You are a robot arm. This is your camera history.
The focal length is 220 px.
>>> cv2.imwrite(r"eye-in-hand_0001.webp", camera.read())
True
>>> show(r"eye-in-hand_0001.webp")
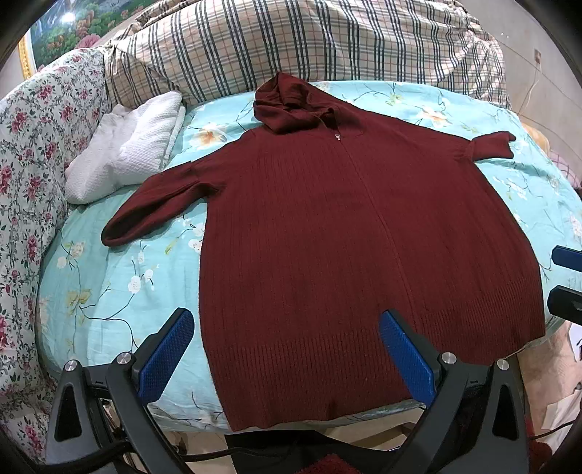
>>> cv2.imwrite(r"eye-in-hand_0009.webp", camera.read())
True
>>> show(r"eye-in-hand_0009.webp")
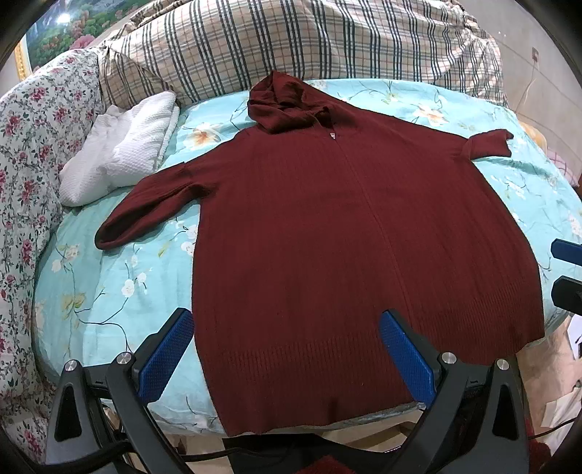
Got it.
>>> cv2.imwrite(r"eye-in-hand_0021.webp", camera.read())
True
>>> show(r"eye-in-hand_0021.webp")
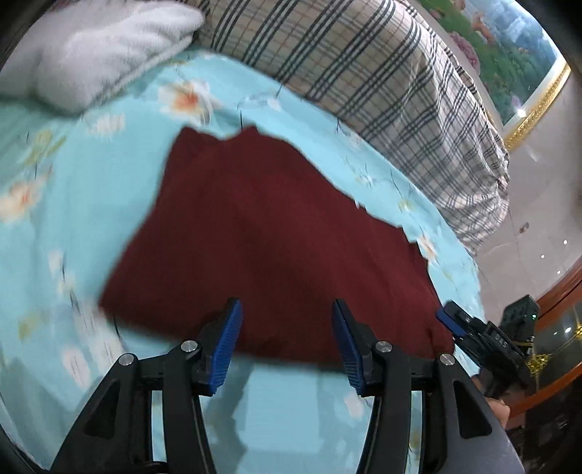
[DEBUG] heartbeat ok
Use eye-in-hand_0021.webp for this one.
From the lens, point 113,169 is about 6 in away.
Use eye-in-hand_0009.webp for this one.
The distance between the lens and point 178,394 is 7 in.
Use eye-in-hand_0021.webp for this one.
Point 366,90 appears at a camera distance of 15 in.
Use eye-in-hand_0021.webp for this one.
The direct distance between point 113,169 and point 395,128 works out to 21 in.
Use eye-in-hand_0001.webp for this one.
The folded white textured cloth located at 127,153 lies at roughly 14 in from the camera.
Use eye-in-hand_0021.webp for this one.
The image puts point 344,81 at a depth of 14 in.
